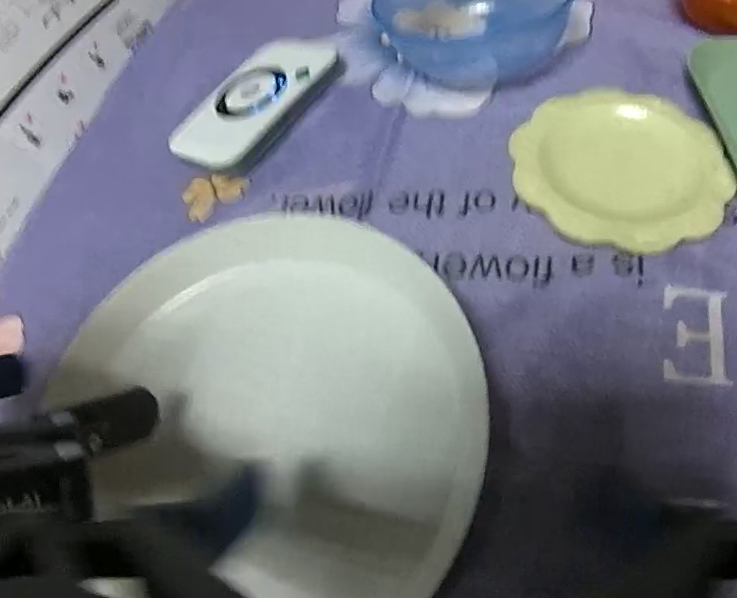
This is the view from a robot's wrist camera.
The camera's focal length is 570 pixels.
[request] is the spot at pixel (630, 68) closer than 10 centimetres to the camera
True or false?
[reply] false
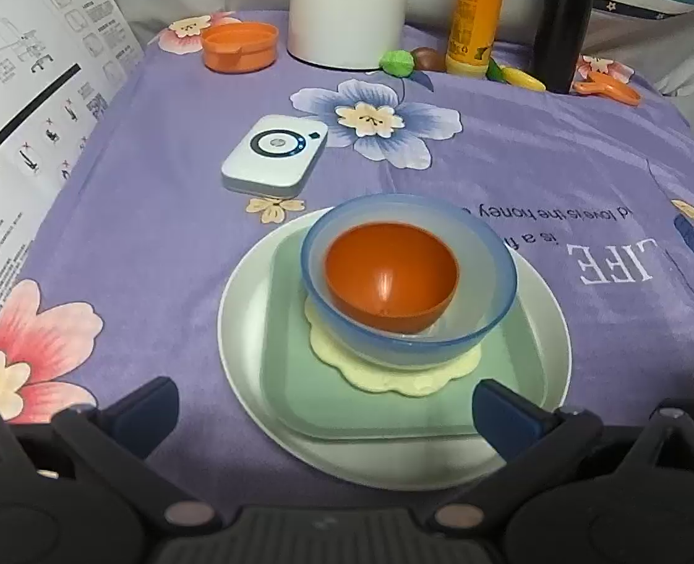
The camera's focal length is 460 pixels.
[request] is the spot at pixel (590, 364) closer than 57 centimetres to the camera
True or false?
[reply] true
